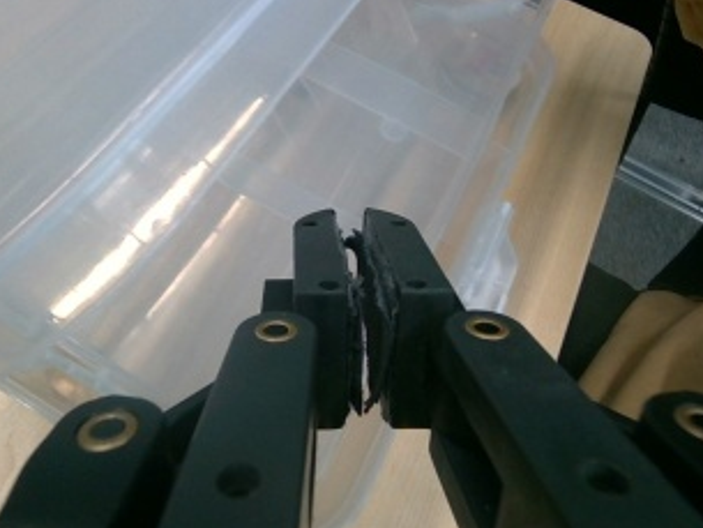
What's the 3D distance the point at x=482, y=215 to the point at x=667, y=423, in metres? Tell me briefly.
I get 0.197 meters.
distance camera the point at x=300, y=367
(Unit: metres) Tell me briefly.
Roughly 0.069 meters from the viewpoint.
From where the camera stands, is the point at x=496, y=238 or the point at x=667, y=423 closer? Tell me briefly.
It looks like the point at x=667, y=423 is nearer.
From where this photo was taken, how far away is the point at x=482, y=215, in metres? Tell me briefly.
Close to 0.253 meters.
closest to cam between the point at x=628, y=35 and the point at x=323, y=372? Tell me briefly.
Going with the point at x=323, y=372.
Could you estimate how far the point at x=243, y=224 is from the camera, in metres? Tell me briefly.
The point at x=243, y=224 sits about 0.333 meters away.
